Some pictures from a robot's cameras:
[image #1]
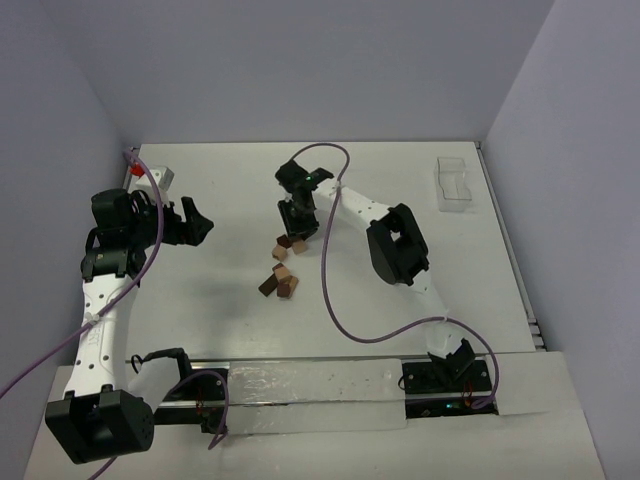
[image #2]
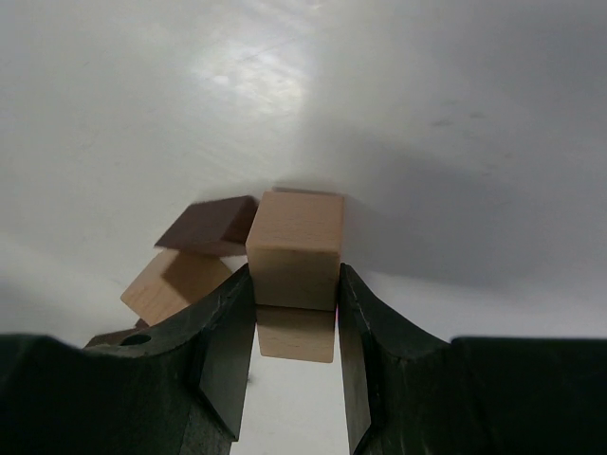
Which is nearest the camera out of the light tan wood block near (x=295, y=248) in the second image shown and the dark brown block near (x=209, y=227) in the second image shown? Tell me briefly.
Closer: the light tan wood block
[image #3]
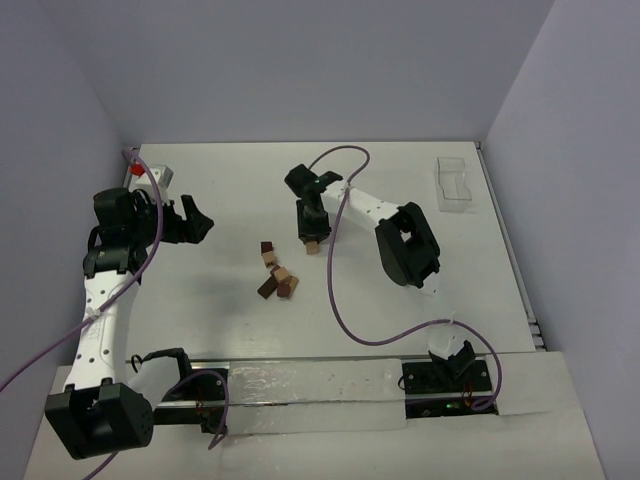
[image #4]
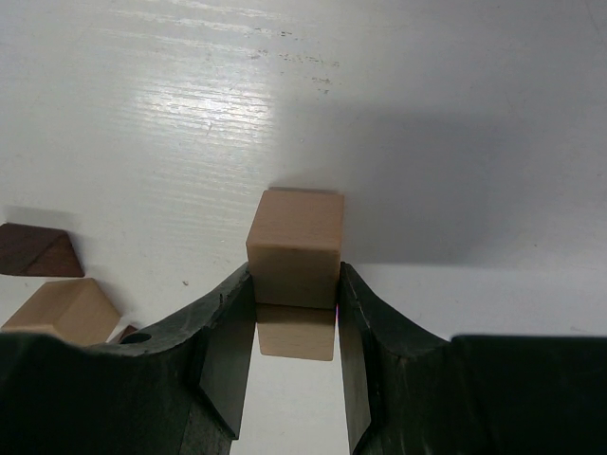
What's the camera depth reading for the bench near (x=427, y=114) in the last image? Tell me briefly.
Roughly 11.8 cm from the viewpoint.
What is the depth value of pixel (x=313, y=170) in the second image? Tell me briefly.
Approximately 13.5 cm.
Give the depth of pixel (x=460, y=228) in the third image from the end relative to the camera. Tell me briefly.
Looks like 13.6 cm.
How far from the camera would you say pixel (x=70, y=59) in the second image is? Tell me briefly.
It's about 13.0 cm away.
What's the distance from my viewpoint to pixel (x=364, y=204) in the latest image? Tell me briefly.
Roughly 14.0 cm.
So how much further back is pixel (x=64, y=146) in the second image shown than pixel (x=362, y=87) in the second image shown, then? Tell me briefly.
Roughly 3.9 cm farther from the camera.
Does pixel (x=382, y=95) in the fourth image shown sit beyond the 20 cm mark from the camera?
No.
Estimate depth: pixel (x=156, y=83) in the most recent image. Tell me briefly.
That's 12.1 cm.
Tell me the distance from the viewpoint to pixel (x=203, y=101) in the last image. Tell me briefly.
I'd say 12.3 cm.
